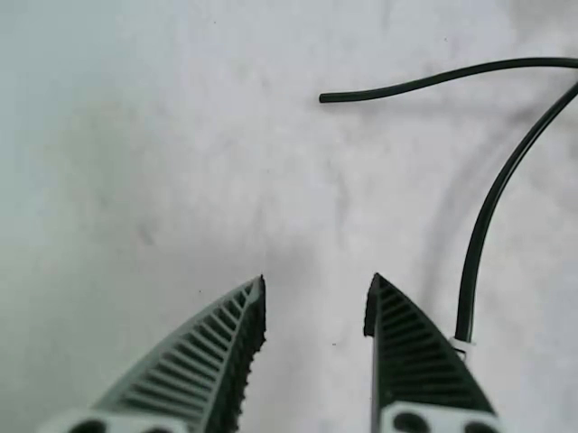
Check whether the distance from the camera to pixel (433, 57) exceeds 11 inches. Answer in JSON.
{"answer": false}
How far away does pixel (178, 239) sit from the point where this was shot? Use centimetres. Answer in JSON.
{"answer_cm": 17.7}
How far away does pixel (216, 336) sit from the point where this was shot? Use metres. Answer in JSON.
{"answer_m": 0.100}
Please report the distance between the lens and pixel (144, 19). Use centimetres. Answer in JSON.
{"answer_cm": 19.7}
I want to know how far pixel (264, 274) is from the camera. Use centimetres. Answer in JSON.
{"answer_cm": 16.7}
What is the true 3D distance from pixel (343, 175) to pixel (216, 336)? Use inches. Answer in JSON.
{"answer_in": 3.6}
